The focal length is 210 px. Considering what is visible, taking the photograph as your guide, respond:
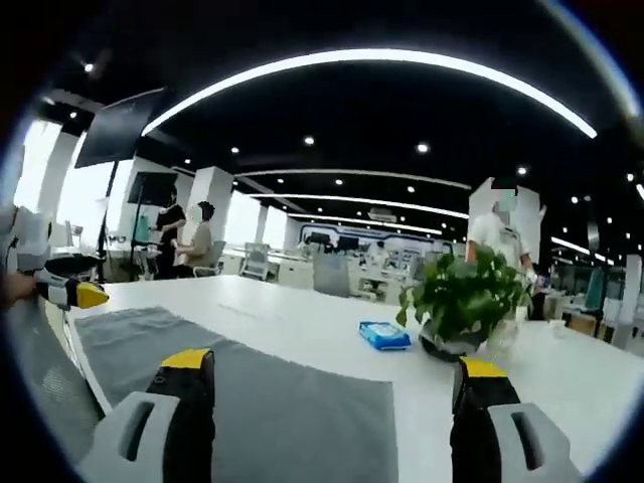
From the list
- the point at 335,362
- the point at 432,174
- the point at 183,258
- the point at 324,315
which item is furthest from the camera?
the point at 432,174

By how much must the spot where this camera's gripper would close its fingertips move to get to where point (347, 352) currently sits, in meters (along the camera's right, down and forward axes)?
(0.032, 0.186, 0.372)

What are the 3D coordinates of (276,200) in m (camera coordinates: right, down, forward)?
(-1.504, -1.575, 5.586)

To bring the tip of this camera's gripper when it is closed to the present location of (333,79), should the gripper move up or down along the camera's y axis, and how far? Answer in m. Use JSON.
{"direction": "up", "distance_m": 2.053}

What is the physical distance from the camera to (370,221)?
562.6cm

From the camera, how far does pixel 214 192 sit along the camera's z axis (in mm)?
3714

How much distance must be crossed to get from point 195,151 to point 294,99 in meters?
2.333

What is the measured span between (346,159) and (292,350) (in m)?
3.674

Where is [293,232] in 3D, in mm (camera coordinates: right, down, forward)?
(-1057, -702, 5927)

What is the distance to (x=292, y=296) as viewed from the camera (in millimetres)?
1081

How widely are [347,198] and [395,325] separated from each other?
482.3cm

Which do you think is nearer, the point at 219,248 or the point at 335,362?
the point at 335,362

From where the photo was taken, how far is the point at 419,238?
5571 mm

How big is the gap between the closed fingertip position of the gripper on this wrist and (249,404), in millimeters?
244

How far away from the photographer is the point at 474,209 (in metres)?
3.444

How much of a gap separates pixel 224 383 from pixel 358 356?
321mm

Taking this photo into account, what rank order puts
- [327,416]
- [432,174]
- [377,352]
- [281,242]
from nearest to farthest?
[327,416]
[377,352]
[432,174]
[281,242]

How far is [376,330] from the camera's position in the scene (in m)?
0.606

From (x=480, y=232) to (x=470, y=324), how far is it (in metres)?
1.229

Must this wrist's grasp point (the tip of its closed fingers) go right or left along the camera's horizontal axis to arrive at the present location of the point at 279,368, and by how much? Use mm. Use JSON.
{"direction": "left", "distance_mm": 114}

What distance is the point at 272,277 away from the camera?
3.164m

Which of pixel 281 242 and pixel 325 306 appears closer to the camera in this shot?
pixel 325 306

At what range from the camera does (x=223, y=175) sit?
3840 millimetres

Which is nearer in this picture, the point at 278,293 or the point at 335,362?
the point at 335,362

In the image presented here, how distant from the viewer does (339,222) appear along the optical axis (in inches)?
230.25

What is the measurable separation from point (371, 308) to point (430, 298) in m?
0.554

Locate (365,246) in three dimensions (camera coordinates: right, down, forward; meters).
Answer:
(0.929, -0.309, 5.564)
